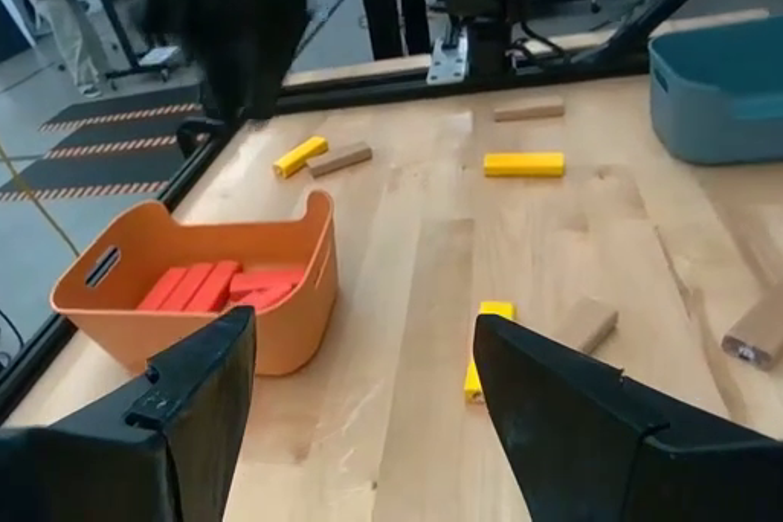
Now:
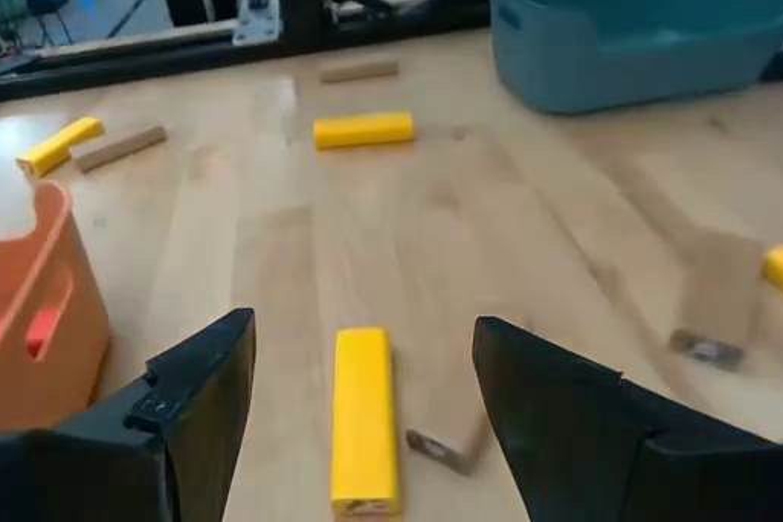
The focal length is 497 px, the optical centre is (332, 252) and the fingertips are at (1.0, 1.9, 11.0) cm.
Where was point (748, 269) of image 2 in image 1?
out of view
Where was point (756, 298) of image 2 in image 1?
out of view
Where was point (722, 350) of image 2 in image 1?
[757, 354]
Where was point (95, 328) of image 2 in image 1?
[331, 285]
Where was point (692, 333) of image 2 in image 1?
[737, 340]
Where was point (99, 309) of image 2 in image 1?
[335, 273]
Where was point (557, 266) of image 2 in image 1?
[653, 282]
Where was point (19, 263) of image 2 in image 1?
[290, 237]
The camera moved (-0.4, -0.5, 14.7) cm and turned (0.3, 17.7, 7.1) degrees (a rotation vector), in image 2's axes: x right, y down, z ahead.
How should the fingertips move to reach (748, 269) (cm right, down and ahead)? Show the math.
Match in image 1: out of view, so can't triangulate
Estimated depth ~ 22.4 cm
Right of the camera ~ 19.1 cm
Down from the camera ~ 0.8 cm
From the fingertips = (right, down, depth) - fingertips = (19.1, 0.8, 22.4) - (1.0, 1.9, 11.0) = (18.1, -1.1, 11.4) cm
Between the fingers? no
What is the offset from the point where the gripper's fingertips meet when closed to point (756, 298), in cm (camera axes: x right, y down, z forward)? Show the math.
Match in image 1: out of view, so can't triangulate
Estimated depth ~ 21.1 cm
Right of the camera ~ 18.3 cm
Down from the camera ~ 2.0 cm
From the fingertips = (right, down, depth) - fingertips = (18.3, 2.0, 21.1) - (1.0, 1.9, 11.0) = (17.3, 0.1, 10.1) cm
Between the fingers? no
